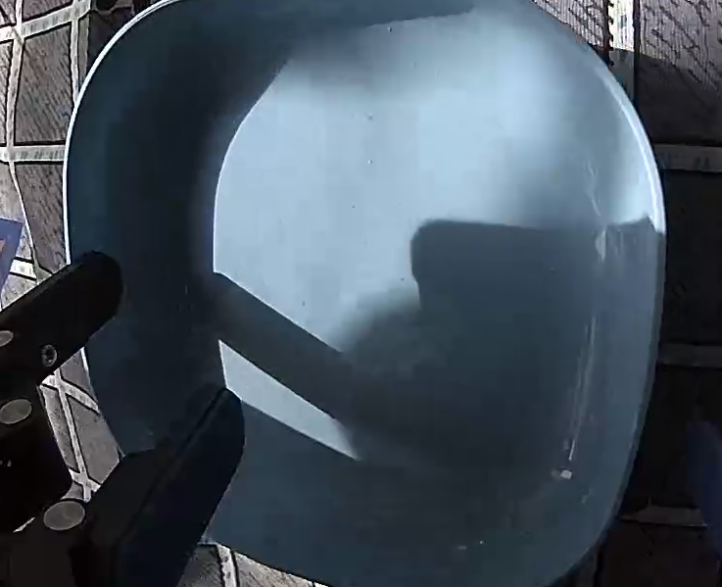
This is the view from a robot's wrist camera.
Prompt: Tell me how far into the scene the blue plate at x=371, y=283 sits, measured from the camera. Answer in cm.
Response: 13.7

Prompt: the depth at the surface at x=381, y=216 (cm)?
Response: 13.2

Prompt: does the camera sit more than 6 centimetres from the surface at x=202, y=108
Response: Yes

